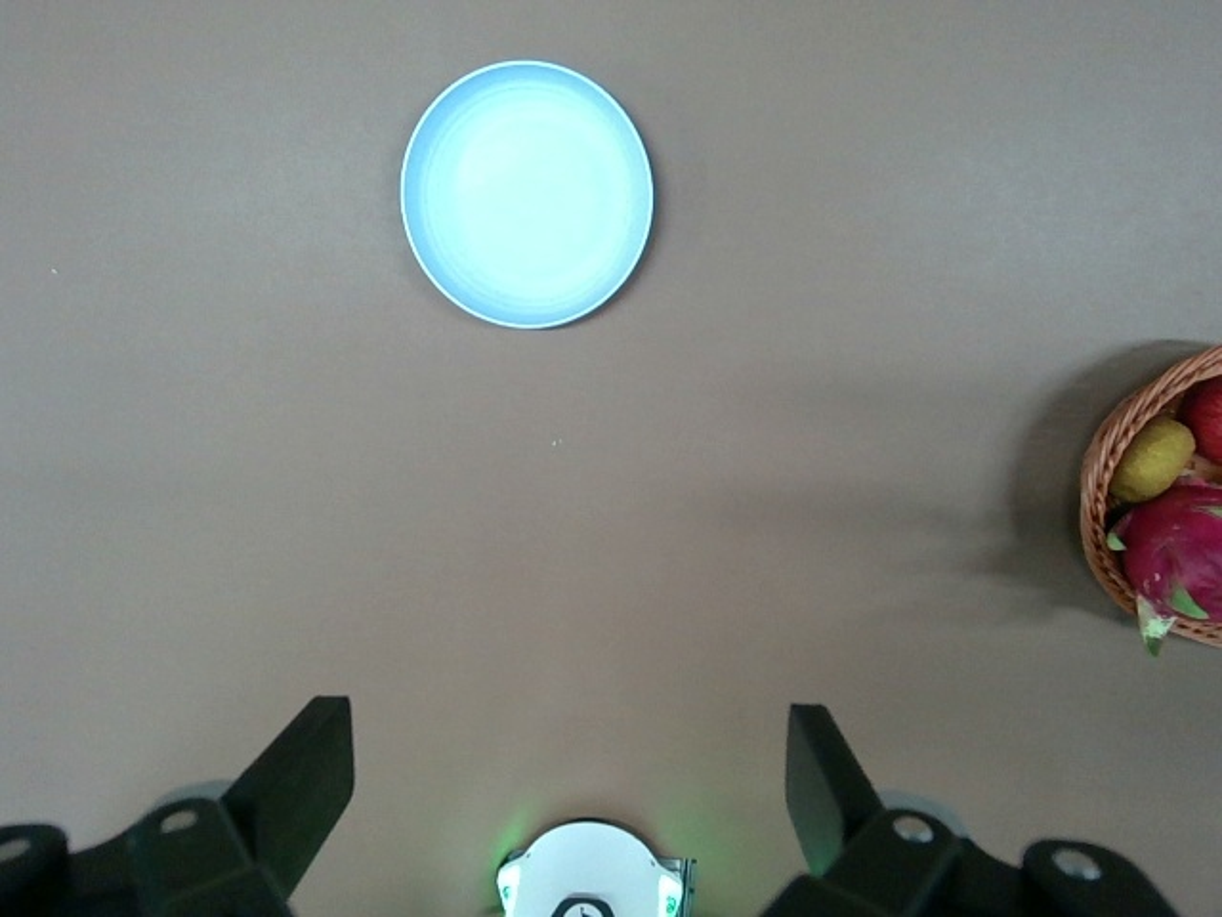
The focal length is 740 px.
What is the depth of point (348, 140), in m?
0.594
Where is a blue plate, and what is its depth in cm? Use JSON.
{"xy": [527, 182], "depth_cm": 59.1}
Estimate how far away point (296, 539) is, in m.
0.683
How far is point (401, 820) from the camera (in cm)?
75.6
